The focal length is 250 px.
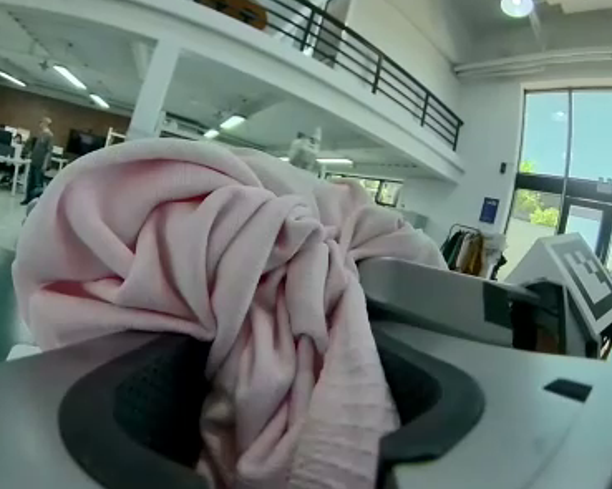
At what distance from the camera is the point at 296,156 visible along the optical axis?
9.415ft

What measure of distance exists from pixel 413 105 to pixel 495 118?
6.554 ft

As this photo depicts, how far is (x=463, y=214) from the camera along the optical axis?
447.3 centimetres

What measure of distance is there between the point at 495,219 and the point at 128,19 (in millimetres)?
5963

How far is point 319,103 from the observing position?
260.0 centimetres

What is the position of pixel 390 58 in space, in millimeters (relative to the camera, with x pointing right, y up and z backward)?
(1379, 2744, -3092)

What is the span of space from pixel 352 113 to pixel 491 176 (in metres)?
3.205

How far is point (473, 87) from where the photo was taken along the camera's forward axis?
165.46 inches

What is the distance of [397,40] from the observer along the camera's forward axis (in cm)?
326.5

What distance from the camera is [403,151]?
11.699ft

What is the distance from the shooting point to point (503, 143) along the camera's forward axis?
392.6cm

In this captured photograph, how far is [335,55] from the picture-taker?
2.757 metres

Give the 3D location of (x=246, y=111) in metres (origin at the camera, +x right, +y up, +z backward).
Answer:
(-0.943, 2.123, -3.564)

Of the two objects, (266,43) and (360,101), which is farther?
(360,101)

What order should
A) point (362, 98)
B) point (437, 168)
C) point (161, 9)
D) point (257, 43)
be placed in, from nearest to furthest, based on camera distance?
point (161, 9)
point (257, 43)
point (362, 98)
point (437, 168)

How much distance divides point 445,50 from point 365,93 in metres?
3.010

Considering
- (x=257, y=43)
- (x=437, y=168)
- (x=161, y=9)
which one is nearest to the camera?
(x=161, y=9)

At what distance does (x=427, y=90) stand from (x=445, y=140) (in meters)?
1.123

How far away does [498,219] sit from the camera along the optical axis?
4040 mm

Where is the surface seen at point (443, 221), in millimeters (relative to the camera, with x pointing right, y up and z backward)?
(2735, 381, -4739)

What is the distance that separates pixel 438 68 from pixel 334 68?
277.6 cm

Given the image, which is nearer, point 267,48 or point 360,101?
point 267,48
